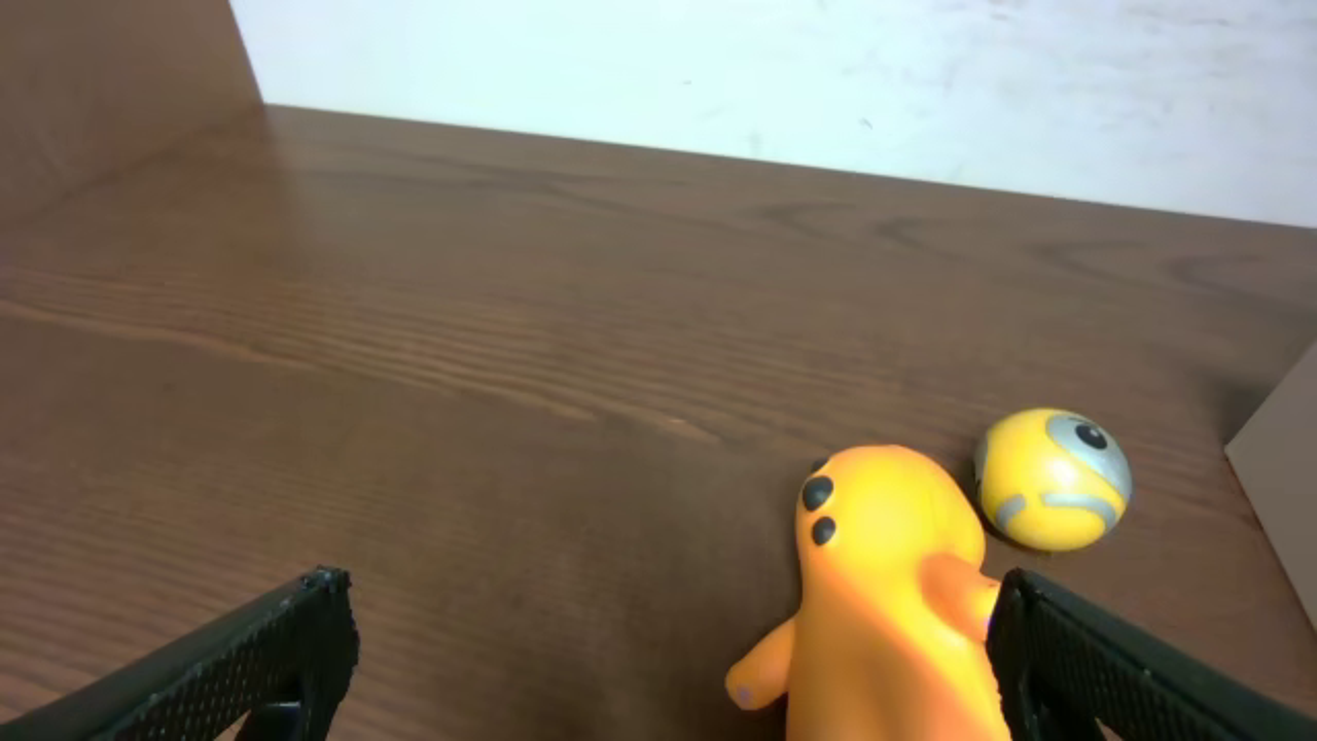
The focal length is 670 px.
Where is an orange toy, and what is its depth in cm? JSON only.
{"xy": [875, 659], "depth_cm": 18.8}
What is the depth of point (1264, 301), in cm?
44.3
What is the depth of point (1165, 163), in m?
0.523
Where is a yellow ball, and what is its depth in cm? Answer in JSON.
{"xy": [1054, 476], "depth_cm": 25.3}
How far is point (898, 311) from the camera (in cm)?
42.1
